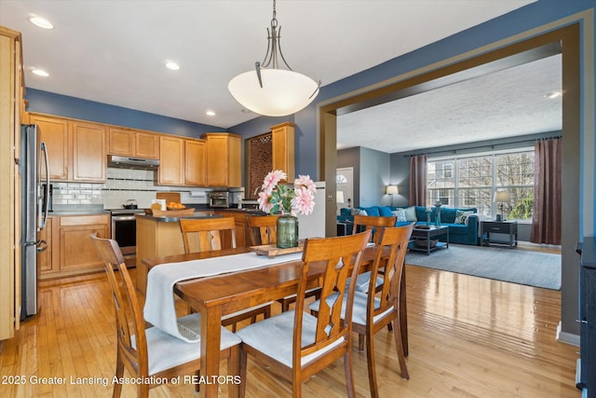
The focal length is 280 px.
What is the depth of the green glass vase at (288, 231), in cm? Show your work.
Edges: (287, 214), (287, 248)
Physical span ≈ 22.1 cm
Span in pixels = 248 - 214 = 34 px
Distance = focal length × physical span / span in pixels = 280 × 22.1 / 34 = 182.0 cm
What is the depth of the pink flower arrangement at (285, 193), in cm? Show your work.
Edges: (258, 192), (315, 192)
Physical span ≈ 35.3 cm
Span in pixels = 315 - 258 = 57 px
Distance = focal length × physical span / span in pixels = 280 × 35.3 / 57 = 173.4 cm
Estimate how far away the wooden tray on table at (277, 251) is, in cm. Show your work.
Edges: (252, 251), (304, 244)
Physical span ≈ 33.0 cm
Span in pixels = √((304 - 252)² + (251 - 244)²) = 52 px
Distance = focal length × physical span / span in pixels = 280 × 33.0 / 52 = 177.7 cm
